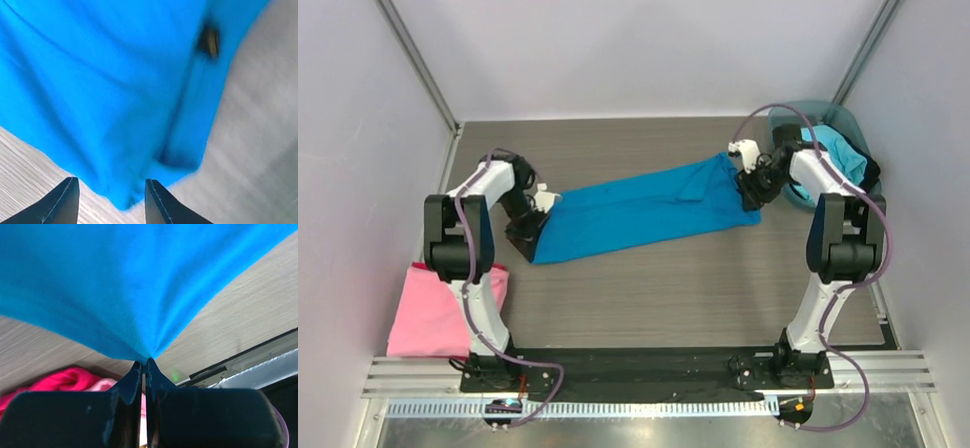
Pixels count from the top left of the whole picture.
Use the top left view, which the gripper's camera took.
Query: I need to line up with the cloth at pixel (122,188). How far sideways (m)? Just the number. Use signs: + is right.
Result: 0.007
Query: 0.01 metres forward along the gripper axis — would that still leave it short of the cloth at pixel (122,188)? Answer yes or no.
Result: yes
